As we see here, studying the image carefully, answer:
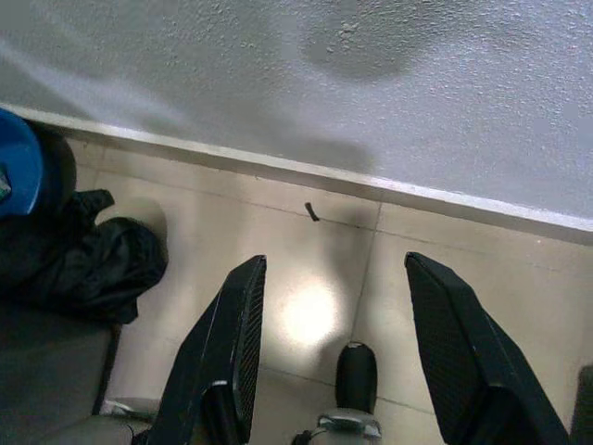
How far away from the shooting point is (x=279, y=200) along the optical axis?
728 millimetres

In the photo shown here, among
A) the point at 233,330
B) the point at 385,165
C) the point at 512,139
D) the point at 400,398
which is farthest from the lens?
the point at 400,398

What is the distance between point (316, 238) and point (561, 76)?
489 mm

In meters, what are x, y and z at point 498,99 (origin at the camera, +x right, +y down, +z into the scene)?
(0.170, -0.097, 0.311)

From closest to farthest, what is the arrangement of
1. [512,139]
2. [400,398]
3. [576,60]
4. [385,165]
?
1. [576,60]
2. [512,139]
3. [385,165]
4. [400,398]

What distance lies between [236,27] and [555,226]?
1.867ft

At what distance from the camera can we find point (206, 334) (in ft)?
0.254

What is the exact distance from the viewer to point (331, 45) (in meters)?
0.292

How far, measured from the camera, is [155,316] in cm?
72.1

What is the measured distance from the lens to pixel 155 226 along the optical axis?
0.751 metres

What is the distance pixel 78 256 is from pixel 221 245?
0.259 meters

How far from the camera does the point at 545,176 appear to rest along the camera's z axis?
0.444m

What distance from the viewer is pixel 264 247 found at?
0.718m

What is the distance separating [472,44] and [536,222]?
44.9cm

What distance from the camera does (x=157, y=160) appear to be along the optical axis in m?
0.773

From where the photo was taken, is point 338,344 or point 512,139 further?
point 338,344

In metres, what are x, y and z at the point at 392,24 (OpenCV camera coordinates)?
(0.066, -0.130, 0.253)

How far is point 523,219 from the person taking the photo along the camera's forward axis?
59.3 cm

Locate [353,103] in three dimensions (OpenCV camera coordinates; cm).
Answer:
(5.9, -11.4, 37.6)

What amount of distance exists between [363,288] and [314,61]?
0.464 meters

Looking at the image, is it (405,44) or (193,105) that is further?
(193,105)

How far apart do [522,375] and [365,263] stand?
63.3 cm

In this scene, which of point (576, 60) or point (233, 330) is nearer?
point (233, 330)
